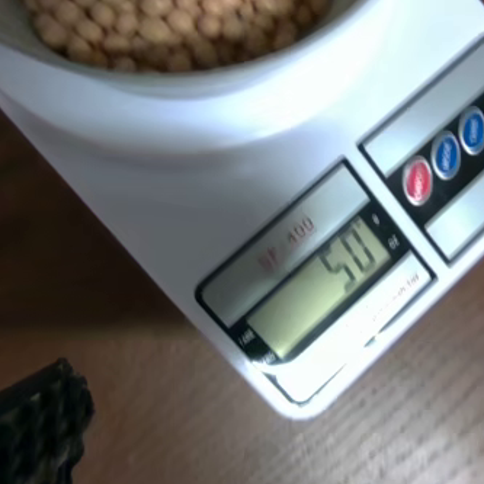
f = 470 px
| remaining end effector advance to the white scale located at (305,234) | 7.1 cm. |
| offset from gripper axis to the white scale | Right 0.5 cm and up 0.1 cm. |
